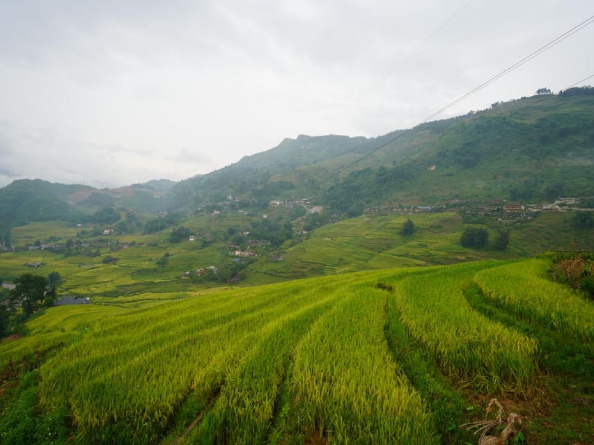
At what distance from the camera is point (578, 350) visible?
5.27 m

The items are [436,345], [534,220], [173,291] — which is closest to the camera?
[436,345]

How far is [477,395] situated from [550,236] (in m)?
87.8

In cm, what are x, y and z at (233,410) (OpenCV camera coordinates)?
(-100, 298, 386)

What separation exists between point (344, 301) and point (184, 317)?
6004 millimetres

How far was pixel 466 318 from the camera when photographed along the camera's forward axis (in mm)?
7058

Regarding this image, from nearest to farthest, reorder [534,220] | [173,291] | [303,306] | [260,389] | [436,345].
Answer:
1. [260,389]
2. [436,345]
3. [303,306]
4. [173,291]
5. [534,220]

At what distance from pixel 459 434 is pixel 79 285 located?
91.5 meters

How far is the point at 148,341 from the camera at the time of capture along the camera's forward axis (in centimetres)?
673

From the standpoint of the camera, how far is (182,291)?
62.0 m

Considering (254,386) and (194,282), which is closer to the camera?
(254,386)

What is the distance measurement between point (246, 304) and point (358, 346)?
6476 mm

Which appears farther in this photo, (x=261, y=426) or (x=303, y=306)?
(x=303, y=306)

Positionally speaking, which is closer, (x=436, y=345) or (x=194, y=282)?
(x=436, y=345)

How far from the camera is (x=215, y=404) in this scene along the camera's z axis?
13.0 feet

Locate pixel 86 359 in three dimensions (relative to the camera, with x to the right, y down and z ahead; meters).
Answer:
(-4.83, 3.18, 5.59)

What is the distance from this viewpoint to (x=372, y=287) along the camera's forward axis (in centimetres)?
1215

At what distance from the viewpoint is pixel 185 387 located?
4.61m

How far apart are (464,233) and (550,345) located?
73.9m

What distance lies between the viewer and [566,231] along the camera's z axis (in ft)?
216

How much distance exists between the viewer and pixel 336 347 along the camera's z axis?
5668 millimetres

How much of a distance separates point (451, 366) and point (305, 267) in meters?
62.6

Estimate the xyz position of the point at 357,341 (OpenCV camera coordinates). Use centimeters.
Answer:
(147, 292, 604)
